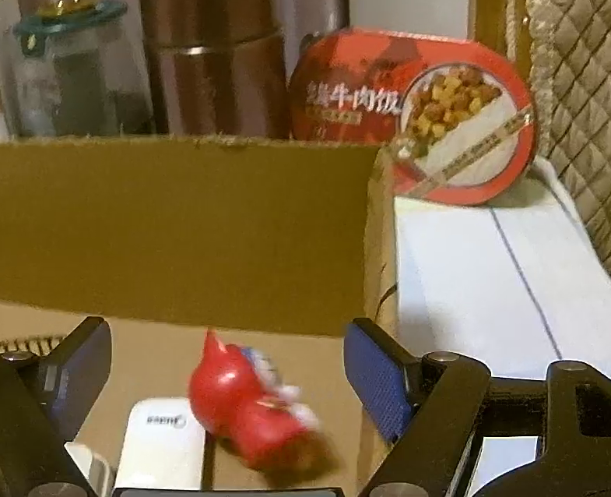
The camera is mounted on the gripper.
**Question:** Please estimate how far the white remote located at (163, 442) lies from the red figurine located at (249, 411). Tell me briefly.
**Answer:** The distance is about 53 millimetres.

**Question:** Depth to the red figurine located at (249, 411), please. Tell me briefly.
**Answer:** About 259 millimetres from the camera.

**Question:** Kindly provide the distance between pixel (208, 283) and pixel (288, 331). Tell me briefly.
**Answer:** That's roughly 56 millimetres.

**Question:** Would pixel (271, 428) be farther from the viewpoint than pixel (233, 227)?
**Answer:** No.

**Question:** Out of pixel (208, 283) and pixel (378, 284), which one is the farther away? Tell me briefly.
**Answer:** Probably pixel (208, 283).

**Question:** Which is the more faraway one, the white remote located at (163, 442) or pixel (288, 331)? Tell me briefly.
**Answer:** It would be pixel (288, 331).

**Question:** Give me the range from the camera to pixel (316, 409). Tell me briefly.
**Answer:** The camera is 307 millimetres from pixel (316, 409).

